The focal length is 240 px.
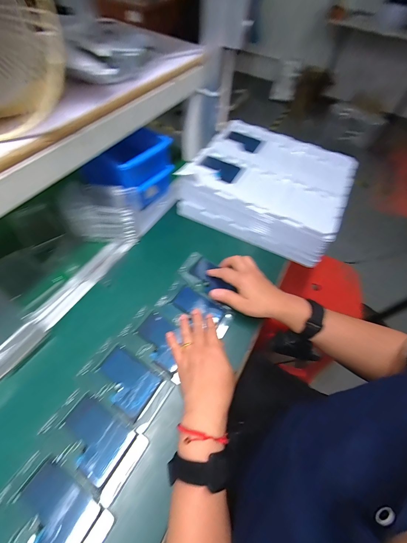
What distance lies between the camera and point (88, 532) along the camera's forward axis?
0.852 feet

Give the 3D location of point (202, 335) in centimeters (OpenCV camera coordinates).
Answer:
(-0.2, 9.8, 36.8)

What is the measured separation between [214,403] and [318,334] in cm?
20.4

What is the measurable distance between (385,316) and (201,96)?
1178mm

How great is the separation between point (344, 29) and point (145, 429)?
8.245 feet

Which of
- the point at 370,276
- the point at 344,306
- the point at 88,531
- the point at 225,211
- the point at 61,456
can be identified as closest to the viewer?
the point at 88,531

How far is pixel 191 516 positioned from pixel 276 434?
0.136 meters

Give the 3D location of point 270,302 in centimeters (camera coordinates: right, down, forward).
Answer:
(10.9, 5.0, 38.5)

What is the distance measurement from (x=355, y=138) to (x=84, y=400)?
7.990ft

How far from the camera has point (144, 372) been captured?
1.169ft

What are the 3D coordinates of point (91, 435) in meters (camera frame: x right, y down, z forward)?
(-0.146, 0.213, 0.310)

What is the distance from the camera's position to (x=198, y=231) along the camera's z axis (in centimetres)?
54.9

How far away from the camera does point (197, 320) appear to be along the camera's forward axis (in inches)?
15.60

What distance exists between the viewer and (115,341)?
1.230 feet

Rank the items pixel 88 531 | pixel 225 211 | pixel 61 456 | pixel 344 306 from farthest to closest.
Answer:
pixel 344 306, pixel 225 211, pixel 61 456, pixel 88 531

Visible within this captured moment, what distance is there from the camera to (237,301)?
39.6cm

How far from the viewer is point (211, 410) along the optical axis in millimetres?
285

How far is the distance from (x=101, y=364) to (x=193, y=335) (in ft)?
0.469

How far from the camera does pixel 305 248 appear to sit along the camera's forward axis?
465 millimetres

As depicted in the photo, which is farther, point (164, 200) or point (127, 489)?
point (164, 200)

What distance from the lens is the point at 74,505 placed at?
27.2 cm

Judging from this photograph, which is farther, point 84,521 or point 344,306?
point 344,306

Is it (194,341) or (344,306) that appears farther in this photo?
(344,306)
